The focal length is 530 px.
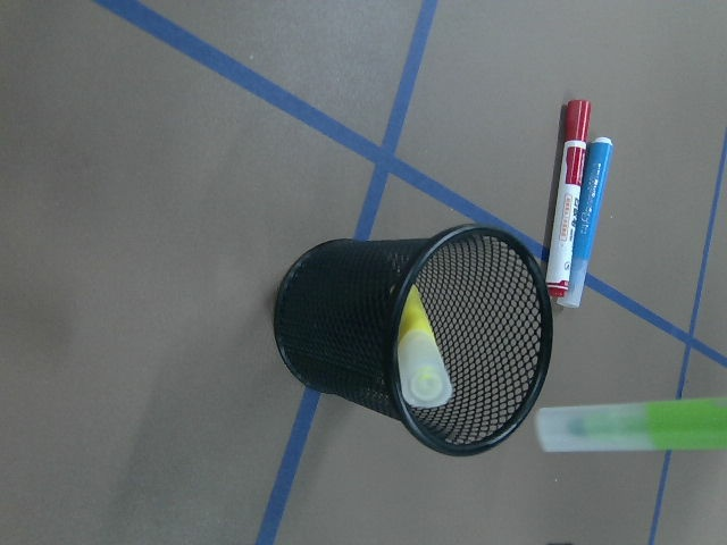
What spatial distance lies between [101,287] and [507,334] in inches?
6.86

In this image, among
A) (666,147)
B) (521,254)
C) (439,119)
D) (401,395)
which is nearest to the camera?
(401,395)

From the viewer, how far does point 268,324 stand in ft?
0.840

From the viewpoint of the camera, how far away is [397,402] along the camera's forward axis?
186 millimetres

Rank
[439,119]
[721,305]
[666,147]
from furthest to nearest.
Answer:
[721,305]
[666,147]
[439,119]

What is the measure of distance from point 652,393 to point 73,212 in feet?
1.551

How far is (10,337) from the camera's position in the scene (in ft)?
0.644

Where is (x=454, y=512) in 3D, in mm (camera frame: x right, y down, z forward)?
(57, 149, 331)

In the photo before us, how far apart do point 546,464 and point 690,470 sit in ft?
0.777

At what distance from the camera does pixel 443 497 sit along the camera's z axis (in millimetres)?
325

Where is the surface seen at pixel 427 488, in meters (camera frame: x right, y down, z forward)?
(0.039, 0.129, 0.317)

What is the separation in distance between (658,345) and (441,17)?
13.61 inches

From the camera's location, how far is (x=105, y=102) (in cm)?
21.2

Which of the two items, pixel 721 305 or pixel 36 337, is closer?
pixel 36 337

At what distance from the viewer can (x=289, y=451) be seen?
0.264 metres

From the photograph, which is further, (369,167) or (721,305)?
(721,305)

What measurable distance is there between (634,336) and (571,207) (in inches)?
5.93

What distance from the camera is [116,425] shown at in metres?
0.218

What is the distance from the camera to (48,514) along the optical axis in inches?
8.07

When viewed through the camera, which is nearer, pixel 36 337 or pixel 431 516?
pixel 36 337

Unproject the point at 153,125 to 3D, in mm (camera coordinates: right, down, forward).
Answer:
(-89, -63, 223)

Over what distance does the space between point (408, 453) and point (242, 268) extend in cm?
14.9

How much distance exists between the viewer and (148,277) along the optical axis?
22.4 centimetres
